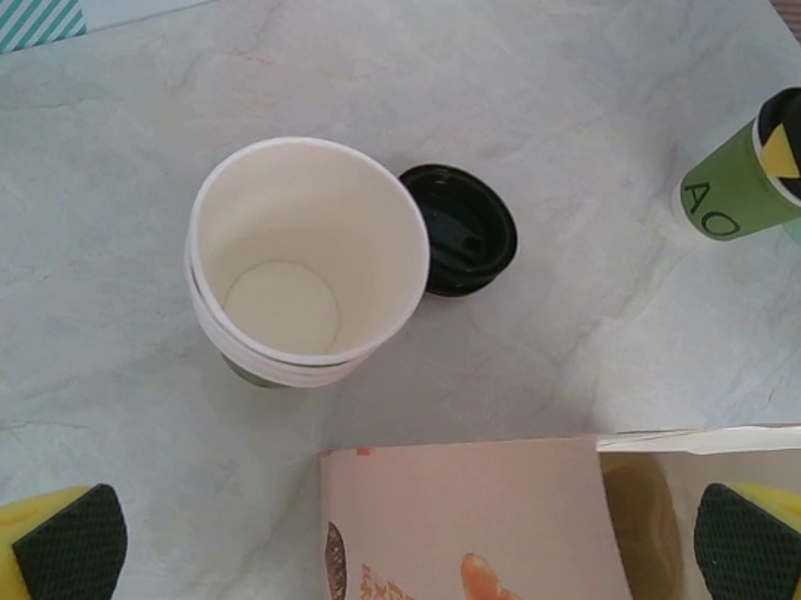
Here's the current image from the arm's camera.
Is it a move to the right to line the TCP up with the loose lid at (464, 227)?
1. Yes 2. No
1. Yes

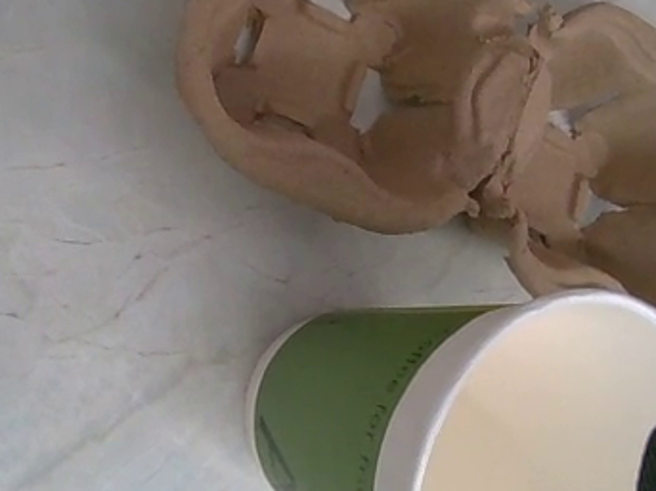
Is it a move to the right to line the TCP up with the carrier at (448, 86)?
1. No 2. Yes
2. Yes

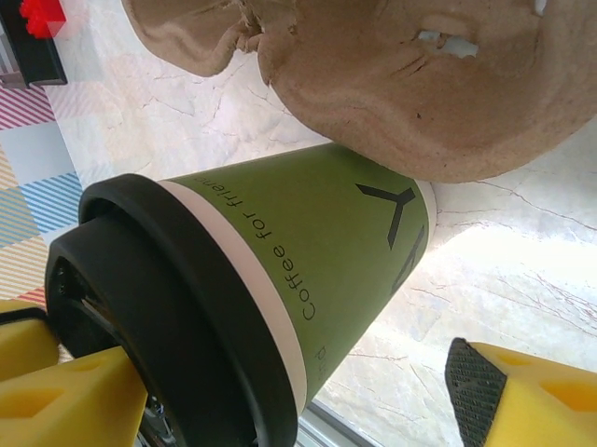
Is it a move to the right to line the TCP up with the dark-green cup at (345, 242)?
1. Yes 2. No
1. Yes

